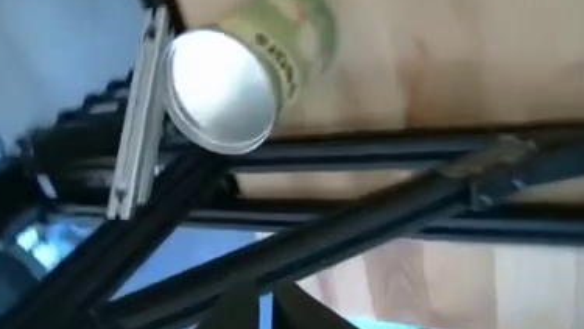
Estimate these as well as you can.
Estimate the distance between the fingertips and the can at pixel column 243, row 64. I need it in meters. Leave out the unit.
=> 0.166
